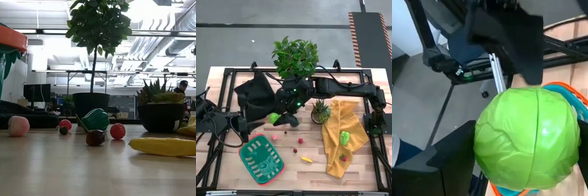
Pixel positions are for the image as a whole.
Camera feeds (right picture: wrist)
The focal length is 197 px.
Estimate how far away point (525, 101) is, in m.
0.089
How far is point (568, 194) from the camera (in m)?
0.375
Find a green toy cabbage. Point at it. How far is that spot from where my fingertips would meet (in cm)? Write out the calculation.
Where the fingertips would meet: at (526, 128), depth ~ 10.9 cm
Green toy cabbage: at (528, 138), depth ~ 8.2 cm
Forward = object depth - fingertip depth = 8.2 - 10.9 = -2.7 cm
Right of the fingertips ~ -0.2 cm
Down from the fingertips ~ -0.1 cm
Distance = sqrt(forward**2 + right**2 + down**2) = sqrt((-2.7)**2 + (-0.2)**2 + (-0.1)**2) = 2.7 cm
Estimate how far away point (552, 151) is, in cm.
8.2
